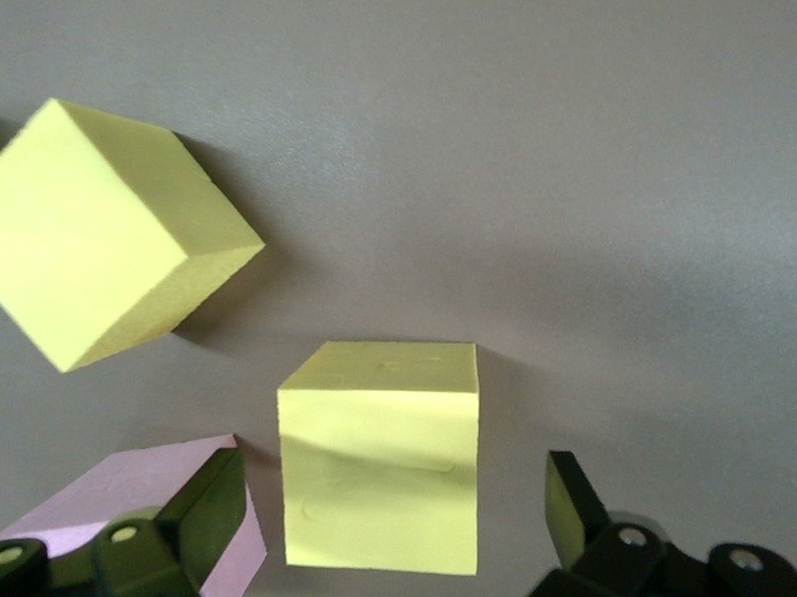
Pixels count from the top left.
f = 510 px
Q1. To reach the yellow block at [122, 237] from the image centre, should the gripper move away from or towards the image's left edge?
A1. Towards

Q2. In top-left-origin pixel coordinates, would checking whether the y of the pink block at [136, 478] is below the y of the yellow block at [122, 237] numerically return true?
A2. No

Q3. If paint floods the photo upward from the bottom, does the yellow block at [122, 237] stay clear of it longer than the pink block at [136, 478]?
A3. Yes

